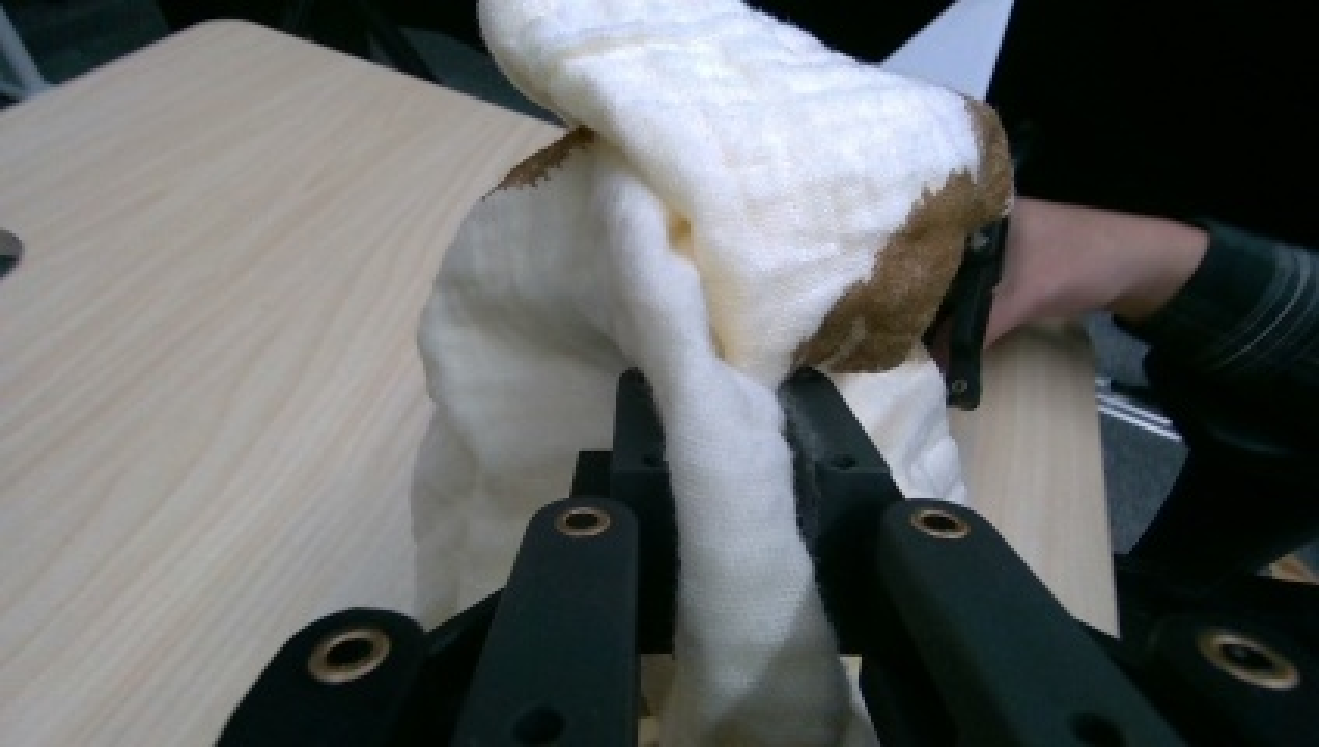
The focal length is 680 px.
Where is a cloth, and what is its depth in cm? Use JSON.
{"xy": [717, 244], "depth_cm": 8.6}
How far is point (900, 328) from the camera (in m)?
0.097
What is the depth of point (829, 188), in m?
0.087
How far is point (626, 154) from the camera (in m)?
0.092
